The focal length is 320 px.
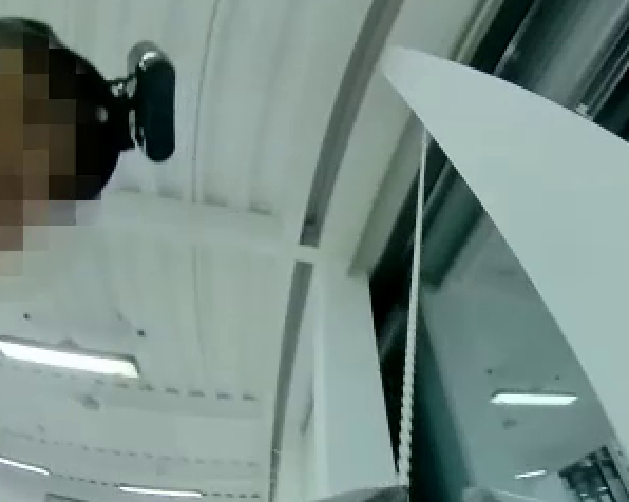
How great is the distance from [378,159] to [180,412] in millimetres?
2654

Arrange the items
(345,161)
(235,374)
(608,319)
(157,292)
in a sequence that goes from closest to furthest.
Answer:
(608,319)
(345,161)
(157,292)
(235,374)

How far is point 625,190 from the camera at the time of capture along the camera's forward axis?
97mm

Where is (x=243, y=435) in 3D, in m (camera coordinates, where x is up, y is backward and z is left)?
(-1.882, -3.179, 0.869)

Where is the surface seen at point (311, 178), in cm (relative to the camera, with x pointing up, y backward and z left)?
(30.2, -140.9, 1.9)

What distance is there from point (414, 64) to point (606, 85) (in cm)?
32.5

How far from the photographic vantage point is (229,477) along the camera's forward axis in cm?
379.1

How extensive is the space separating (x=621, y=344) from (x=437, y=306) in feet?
4.335

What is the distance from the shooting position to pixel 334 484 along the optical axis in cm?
68.0

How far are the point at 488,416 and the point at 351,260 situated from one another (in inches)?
34.79

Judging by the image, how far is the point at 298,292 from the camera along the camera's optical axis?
184.4 centimetres

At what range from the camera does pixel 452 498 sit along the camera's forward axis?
730mm

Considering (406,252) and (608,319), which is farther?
(406,252)

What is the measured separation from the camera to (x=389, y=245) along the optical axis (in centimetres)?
135.7

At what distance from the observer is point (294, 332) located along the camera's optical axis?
202.7cm

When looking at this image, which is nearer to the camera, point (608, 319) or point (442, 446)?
point (608, 319)

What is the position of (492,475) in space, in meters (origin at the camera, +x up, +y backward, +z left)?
(-0.673, -0.691, -0.497)

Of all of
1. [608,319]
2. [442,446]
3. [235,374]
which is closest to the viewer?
[608,319]

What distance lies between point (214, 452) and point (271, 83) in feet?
12.481

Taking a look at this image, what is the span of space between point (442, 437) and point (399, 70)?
1.072 meters

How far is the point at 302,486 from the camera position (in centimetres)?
203.1

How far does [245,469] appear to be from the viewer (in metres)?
3.807

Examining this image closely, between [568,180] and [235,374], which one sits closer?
[568,180]
